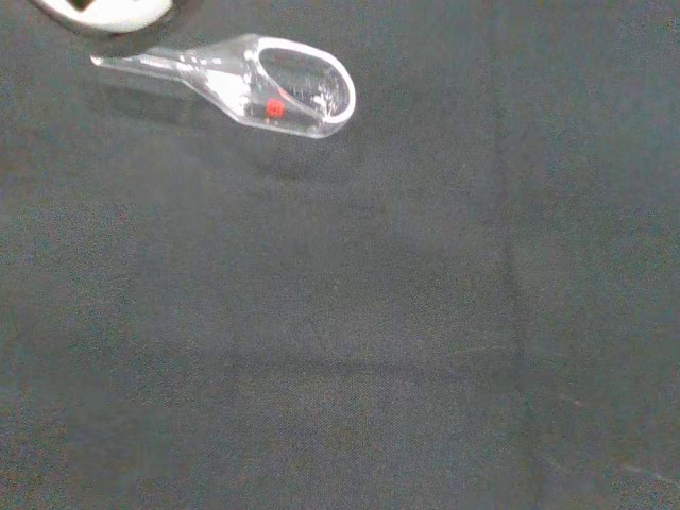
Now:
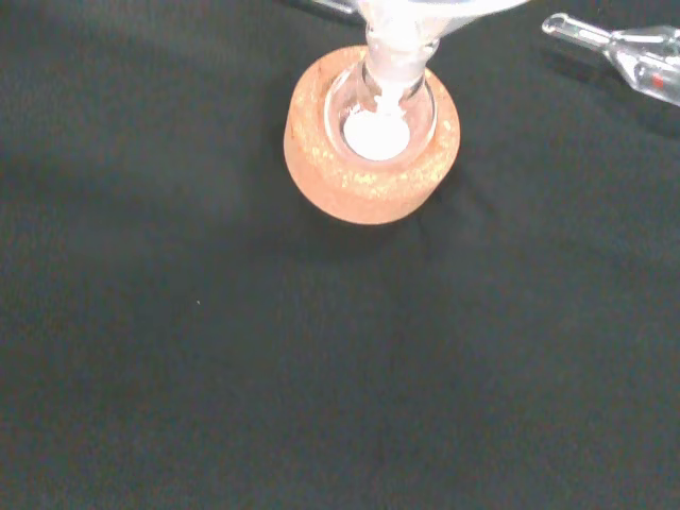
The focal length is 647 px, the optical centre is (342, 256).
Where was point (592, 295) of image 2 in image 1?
[172, 425]
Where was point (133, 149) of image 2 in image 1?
out of view
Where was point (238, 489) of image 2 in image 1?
out of view
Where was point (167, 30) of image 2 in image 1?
out of view
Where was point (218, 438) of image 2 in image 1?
out of view
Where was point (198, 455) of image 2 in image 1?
out of view
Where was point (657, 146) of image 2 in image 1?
[275, 192]
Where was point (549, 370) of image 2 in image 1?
out of view
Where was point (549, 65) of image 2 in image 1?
[117, 105]
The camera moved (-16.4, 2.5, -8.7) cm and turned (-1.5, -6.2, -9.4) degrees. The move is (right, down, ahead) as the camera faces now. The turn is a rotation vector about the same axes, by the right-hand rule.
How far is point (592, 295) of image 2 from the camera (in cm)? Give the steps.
In image 1: (172, 425)
Lens distortion: small
Without the rotation = (172, 425) rotated by (1.5, 6.2, 9.4) degrees = (223, 380)
Parallax in x = 223 − 592 = -369 px
Pixels from centre = 223 − 342 = -119 px
Depth = (focal length × move right − pixels from centre × move ahead) / parallax = (647 × (-16.4) − (-119) × (-8.7)) / (-369) = (-10610.8 − 1035.3) / (-369) = -11646.1 / (-369) = 31.6 cm
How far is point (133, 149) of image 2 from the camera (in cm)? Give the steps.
In image 1: out of view, so can't triangulate
Estimated depth ≈ 29.7 cm
